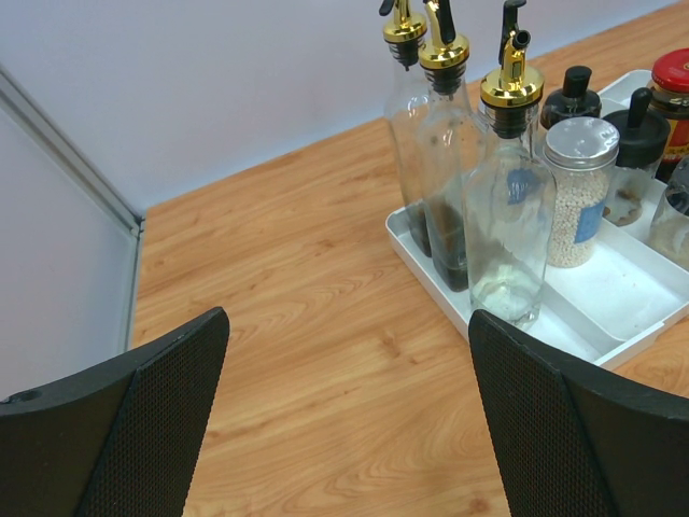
L/R of the white divided plastic tray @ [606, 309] w.r.t. gripper - Right
camera depth of the red-lidded jar - 39 cm
the red-lidded jar horizontal side vs hand - Right
forward end effector travel left to the white divided plastic tray - 15 cm
